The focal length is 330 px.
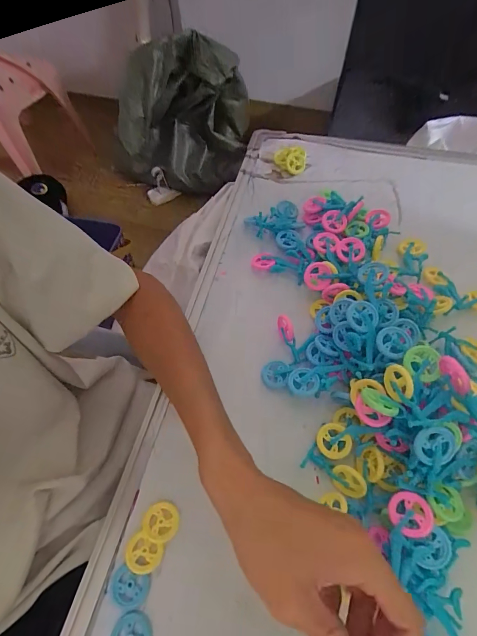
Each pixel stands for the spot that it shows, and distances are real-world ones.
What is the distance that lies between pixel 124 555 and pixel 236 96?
1181mm

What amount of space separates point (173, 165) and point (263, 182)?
2.519 feet

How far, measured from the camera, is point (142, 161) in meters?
1.21

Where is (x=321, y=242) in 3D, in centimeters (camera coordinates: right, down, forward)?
(9.5, -8.6, 38.0)

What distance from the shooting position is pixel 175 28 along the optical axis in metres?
1.01

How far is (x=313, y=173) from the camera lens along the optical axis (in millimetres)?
482

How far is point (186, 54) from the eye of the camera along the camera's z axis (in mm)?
966

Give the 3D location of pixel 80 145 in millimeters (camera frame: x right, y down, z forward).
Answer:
(-666, -727, 1396)

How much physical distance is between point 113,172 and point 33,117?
1.466 feet

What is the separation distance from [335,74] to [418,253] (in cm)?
95.1

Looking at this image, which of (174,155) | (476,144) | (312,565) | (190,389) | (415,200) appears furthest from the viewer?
(174,155)

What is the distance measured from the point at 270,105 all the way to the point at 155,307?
1.09 metres

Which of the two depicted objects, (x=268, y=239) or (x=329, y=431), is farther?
(x=268, y=239)

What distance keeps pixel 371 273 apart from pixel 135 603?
0.36 metres

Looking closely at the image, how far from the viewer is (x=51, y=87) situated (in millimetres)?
1112

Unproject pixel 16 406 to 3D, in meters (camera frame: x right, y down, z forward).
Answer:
(-0.205, 0.082, 0.305)

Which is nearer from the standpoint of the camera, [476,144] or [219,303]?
[219,303]

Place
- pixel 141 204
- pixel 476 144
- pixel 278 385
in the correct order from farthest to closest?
pixel 141 204 → pixel 476 144 → pixel 278 385

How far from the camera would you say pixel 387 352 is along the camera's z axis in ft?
0.94

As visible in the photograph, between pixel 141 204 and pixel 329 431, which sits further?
pixel 141 204

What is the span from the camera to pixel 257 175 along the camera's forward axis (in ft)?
1.62

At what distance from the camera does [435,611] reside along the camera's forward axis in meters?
0.24

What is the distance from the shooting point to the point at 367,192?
47.1 centimetres
